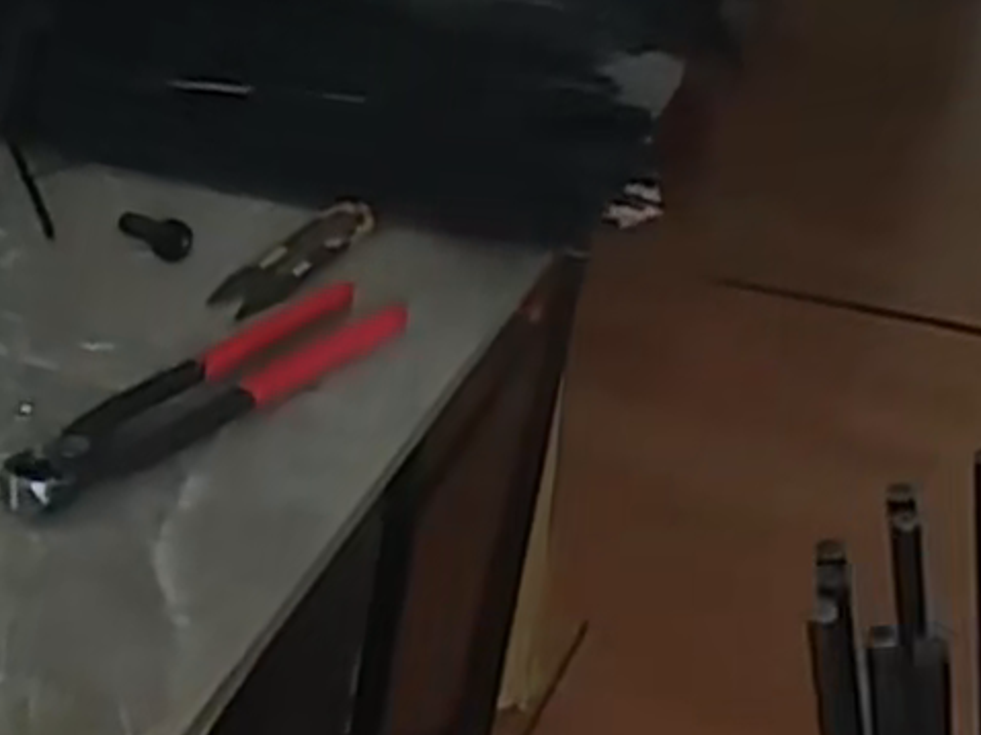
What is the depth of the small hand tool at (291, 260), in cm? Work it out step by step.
Edge pixels: (208, 306), (360, 202)
True size across the view ≈ 8.1 cm
Apparent size = sqrt((360 - 208)^2 + (306 - 202)^2) = 184 px
Focal length ≈ 1500 px
Depth = focal length * true size / apparent size = 1500 * 8.1 / 184 = 66.0 cm
